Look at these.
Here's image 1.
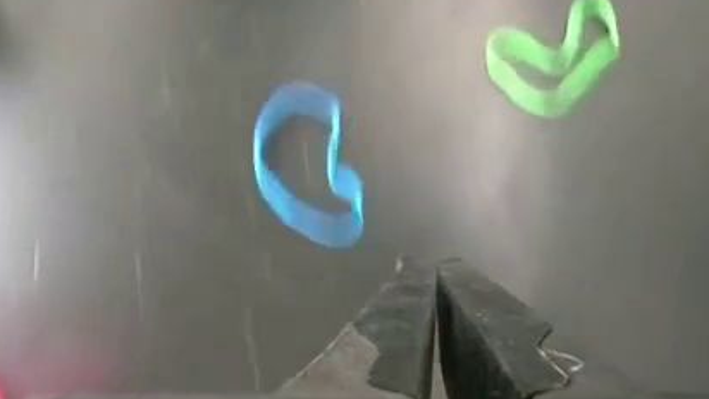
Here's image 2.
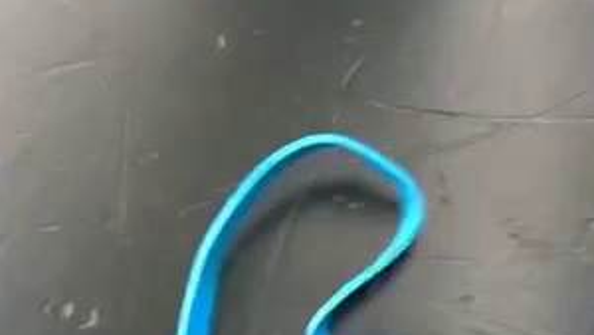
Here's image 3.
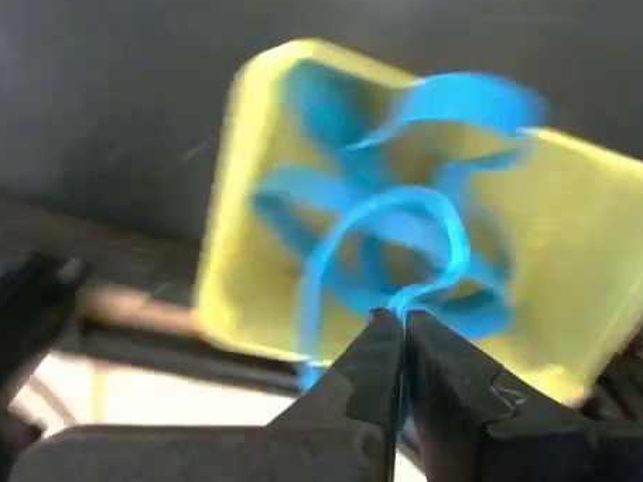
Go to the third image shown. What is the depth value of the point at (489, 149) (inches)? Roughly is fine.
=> 8 inches
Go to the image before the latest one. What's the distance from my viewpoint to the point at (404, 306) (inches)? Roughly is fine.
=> 3 inches
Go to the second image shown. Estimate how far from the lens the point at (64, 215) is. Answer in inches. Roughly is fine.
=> 4 inches
